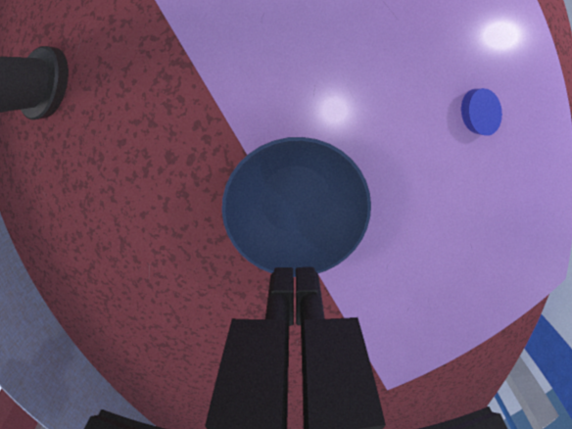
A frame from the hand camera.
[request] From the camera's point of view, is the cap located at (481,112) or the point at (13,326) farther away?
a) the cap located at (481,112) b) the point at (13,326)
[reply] b
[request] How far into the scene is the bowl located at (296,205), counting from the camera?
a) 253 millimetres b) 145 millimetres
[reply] a
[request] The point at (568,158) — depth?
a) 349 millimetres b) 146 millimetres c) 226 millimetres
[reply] c
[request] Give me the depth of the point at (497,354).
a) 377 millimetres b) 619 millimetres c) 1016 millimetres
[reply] a
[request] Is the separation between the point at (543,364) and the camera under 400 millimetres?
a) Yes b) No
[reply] b
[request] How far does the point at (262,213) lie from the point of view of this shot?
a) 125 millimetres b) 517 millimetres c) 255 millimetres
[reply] c
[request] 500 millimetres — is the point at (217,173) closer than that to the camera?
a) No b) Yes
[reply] b
